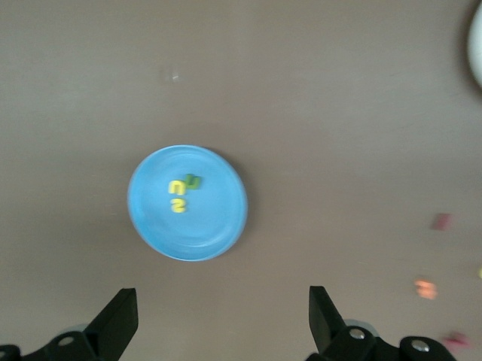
Prompt: If the end effector travels 60cm straight along where it's pointed, does it stop short of the blue plate at (188, 202)?
Response: No

Prompt: can u tell if the blue plate at (188, 202) is left or right of gripper
Response: Left

